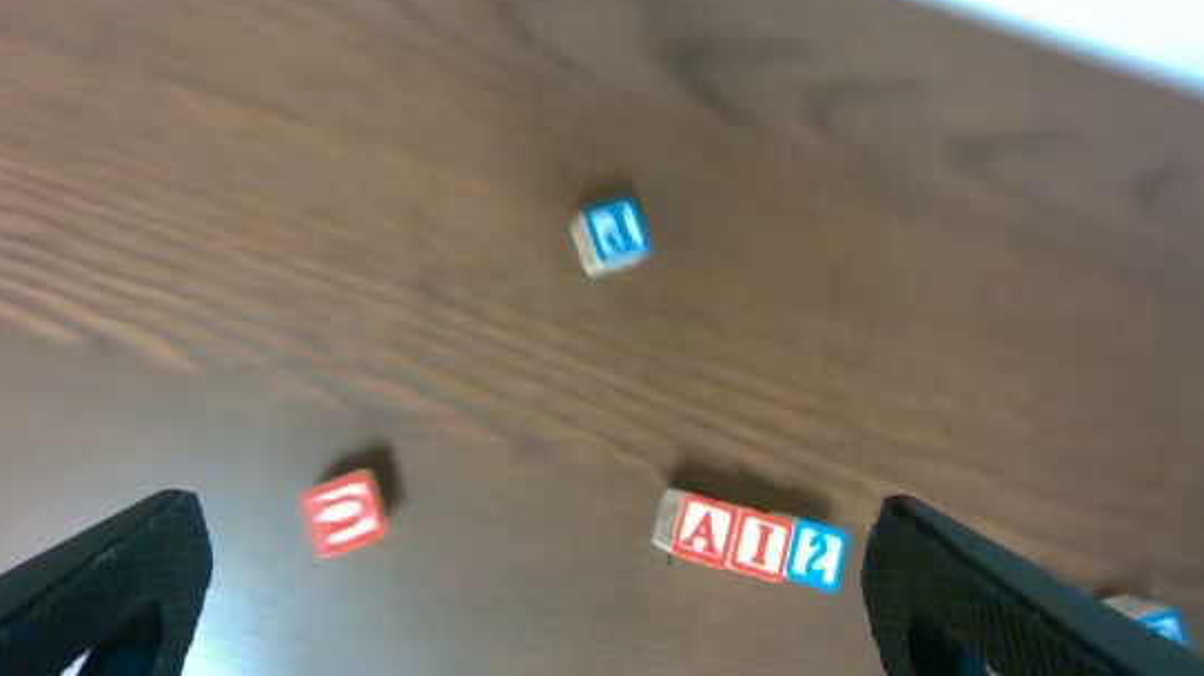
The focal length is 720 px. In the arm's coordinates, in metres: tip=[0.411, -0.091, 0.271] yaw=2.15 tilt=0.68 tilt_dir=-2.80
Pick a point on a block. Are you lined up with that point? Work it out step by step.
Block: at (344, 517)
Where the gripper would land if lowered vertically: (424, 453)
Offset right in the image: about -0.037 m
Offset up in the image: about -0.028 m
Image right, in the arm's axes = (cos(yaw), sin(yaw)) = (cos(2.15), sin(2.15)) = (-0.547, 0.837)
Image up, in the arm's axes = (-sin(yaw), cos(yaw)) = (-0.837, -0.547)
Move = offset right * image right + offset up * image up = -0.037 * (-0.547, 0.837) + (-0.028) * (-0.837, -0.547) = (0.044, -0.016) m
Goal = tip + move = (0.411, -0.091) + (0.044, -0.016) = (0.455, -0.107) m
Distance to move = sqrt(0.044^2 + (-0.016)^2) = 0.047 m
Lined up (within 0.02 m)? 0.047 >= 0.02, so no
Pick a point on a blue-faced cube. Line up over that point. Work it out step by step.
Blue-faced cube: at (610, 233)
Where the gripper would land if lowered vertically: (424, 453)
Offset right in the image: about 0.090 m
Offset up in the image: about 0.112 m
Image right, in the arm's axes = (cos(yaw), sin(yaw)) = (cos(2.15), sin(2.15)) = (-0.547, 0.837)
Image up, in the arm's axes = (-sin(yaw), cos(yaw)) = (-0.837, -0.547)
Move = offset right * image right + offset up * image up = 0.090 * (-0.547, 0.837) + 0.112 * (-0.837, -0.547) = (-0.143, 0.014) m
Goal = tip + move = (0.411, -0.091) + (-0.143, 0.014) = (0.268, -0.077) m
Distance to move = sqrt((-0.143)^2 + 0.014^2) = 0.144 m
Lined up before the move (within 0.02 m)? 0.144 >= 0.02, so no
